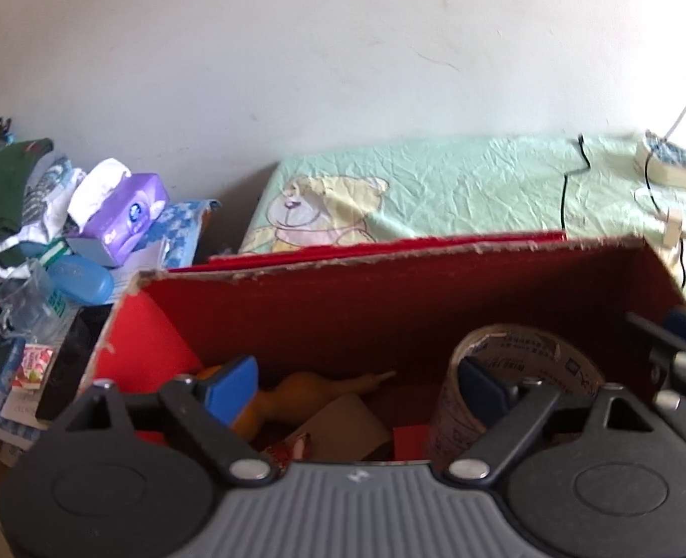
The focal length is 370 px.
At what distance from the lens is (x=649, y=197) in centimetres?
37.0

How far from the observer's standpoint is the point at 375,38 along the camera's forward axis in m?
0.438

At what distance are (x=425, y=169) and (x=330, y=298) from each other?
13.59 inches

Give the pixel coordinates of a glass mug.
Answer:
[29, 307]

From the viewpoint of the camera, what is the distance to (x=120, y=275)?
0.441 m

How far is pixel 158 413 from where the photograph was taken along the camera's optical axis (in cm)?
8.6

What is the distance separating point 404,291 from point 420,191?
287mm

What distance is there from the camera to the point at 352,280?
0.189 metres

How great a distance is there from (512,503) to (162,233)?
0.539 meters

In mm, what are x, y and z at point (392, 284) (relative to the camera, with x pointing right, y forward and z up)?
(26, 191, -3)

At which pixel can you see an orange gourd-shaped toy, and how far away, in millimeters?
[310,393], 234 millimeters

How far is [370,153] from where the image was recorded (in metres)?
0.537

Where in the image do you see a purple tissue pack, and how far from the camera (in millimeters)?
[124,212], 454 millimeters

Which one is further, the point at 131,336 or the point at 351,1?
the point at 351,1

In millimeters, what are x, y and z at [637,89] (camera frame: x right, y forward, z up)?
(496, 424, 321)

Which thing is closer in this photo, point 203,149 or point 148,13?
point 148,13

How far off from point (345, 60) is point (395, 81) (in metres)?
0.079

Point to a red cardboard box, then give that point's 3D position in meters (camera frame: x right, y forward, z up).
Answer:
(400, 307), at (0.032, 0.204, -0.016)

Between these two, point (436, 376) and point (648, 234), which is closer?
point (436, 376)

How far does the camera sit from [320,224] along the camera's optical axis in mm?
426

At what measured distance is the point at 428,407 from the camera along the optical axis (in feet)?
0.806
